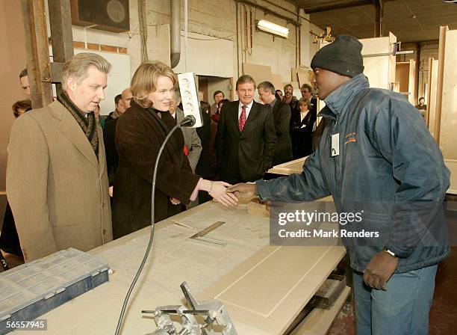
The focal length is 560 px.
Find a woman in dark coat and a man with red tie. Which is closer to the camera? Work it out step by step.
Woman in dark coat: at (144, 155), depth: about 281.6 cm
Man with red tie: at (245, 136), depth: about 462.5 cm
Compare the depths: 281.6 < 462.5
Answer: woman in dark coat
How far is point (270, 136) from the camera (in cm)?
467.3
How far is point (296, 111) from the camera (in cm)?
661.7
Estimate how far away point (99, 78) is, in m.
2.584
